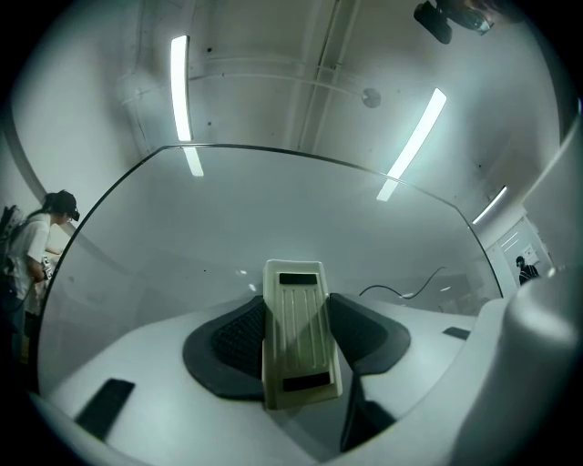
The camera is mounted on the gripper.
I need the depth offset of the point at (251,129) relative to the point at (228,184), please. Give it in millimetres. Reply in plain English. Measured from the camera, the point at (251,129) sits behind the point at (228,184) by 1530 mm.
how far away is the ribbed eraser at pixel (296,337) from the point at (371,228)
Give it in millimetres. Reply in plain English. The ribbed eraser at pixel (296,337) lies at a distance from the point at (371,228) of about 201 mm.
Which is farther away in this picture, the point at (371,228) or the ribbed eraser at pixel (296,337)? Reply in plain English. Of the point at (371,228) and the ribbed eraser at pixel (296,337), the one with the larger depth is the point at (371,228).
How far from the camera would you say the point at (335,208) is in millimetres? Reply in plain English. The point at (335,208) appears at a camera distance of 232 mm.
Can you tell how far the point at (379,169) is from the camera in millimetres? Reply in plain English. The point at (379,169) lies at roughly 2240 mm from the camera.
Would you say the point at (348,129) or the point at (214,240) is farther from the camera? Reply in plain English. Checking the point at (348,129) against the point at (214,240), the farther from the camera turns out to be the point at (348,129).
